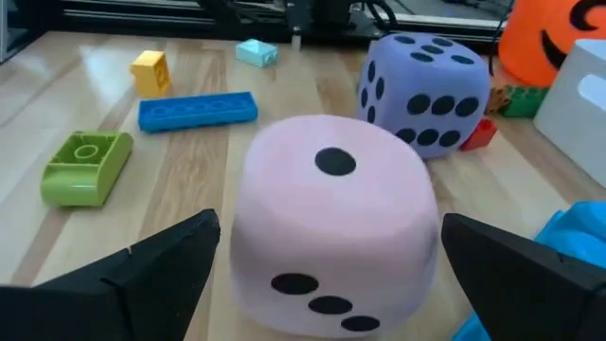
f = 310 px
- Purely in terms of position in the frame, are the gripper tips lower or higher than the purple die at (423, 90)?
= Lower.
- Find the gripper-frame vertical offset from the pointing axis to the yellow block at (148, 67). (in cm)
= up: 4.6
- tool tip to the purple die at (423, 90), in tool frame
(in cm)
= right: 7.3, up: 3.3, forward: 12.5
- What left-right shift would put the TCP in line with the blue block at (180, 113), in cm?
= left: 11.3
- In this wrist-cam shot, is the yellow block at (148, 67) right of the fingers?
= No.
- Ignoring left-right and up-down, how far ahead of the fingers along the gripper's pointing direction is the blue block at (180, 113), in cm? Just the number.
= 16.1
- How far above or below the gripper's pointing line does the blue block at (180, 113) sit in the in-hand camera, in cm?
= up: 1.1
